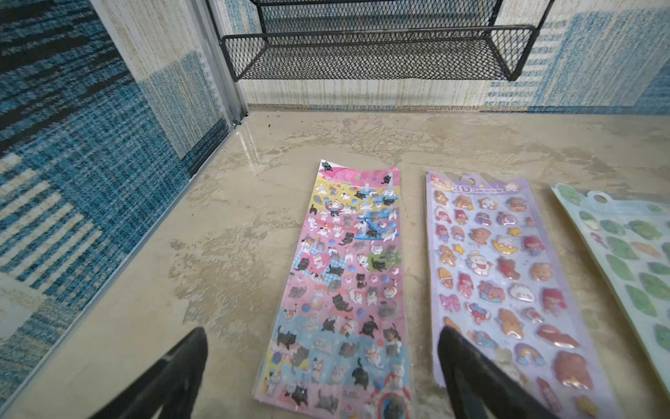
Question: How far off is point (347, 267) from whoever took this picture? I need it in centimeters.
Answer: Roughly 19.8 cm from the viewpoint.

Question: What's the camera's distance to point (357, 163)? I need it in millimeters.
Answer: Somewhere near 296 mm.

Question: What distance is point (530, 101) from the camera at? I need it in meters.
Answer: Close to 0.364 m.

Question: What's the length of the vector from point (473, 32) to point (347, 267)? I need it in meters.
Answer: Looks like 0.336 m.

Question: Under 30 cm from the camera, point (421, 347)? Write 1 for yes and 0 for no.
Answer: 1

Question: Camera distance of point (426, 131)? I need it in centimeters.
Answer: Somewhere near 32.9 cm.

